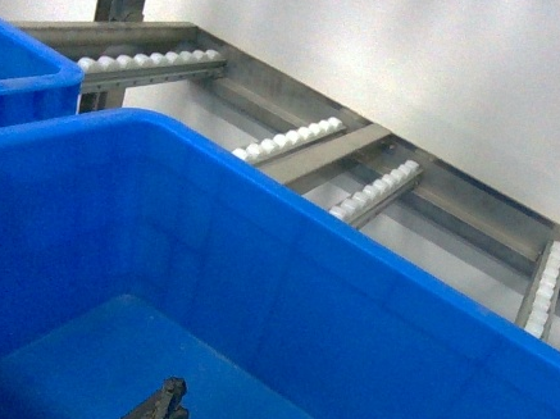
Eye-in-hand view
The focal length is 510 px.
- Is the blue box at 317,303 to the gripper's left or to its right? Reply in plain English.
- My answer: left.
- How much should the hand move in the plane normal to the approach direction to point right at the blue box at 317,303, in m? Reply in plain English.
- It's 0.034 meters to the left and 0.110 meters down in the gripper's frame.
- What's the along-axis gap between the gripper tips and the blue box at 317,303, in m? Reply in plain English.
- I'd say 0.208 meters.
